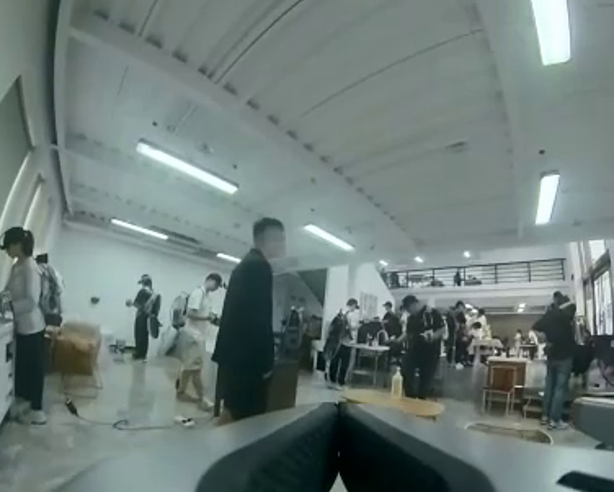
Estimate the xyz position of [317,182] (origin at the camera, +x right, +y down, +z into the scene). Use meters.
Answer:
(0.134, -0.854, 3.303)

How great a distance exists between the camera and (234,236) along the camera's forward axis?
5810 millimetres

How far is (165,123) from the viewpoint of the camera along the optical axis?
2440 millimetres

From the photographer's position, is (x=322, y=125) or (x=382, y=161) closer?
(x=322, y=125)

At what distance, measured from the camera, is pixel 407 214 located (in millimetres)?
3824

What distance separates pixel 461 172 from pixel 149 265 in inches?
247.01

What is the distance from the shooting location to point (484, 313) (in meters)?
4.715

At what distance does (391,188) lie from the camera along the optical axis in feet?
10.600

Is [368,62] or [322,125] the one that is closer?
[368,62]

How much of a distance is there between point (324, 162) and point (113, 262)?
5071 millimetres

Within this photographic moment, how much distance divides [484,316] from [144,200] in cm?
754.4

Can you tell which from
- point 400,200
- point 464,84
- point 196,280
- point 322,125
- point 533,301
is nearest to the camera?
point 464,84

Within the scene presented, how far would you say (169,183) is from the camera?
3.470 metres

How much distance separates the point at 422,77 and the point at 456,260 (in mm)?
4730

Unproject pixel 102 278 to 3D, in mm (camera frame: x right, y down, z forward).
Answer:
(-4515, 574, 4656)

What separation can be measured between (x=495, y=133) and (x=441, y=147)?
0.556 meters

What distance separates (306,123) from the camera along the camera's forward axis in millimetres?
2362

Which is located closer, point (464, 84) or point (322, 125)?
point (464, 84)

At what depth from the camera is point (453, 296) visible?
5141 mm

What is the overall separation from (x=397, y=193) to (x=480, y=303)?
3.693m

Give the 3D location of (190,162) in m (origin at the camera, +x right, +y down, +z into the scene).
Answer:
(-1.269, -0.923, 2.591)

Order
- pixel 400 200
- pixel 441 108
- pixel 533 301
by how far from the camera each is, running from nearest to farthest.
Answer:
pixel 441 108
pixel 400 200
pixel 533 301

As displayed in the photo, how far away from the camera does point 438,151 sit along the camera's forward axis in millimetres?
2364
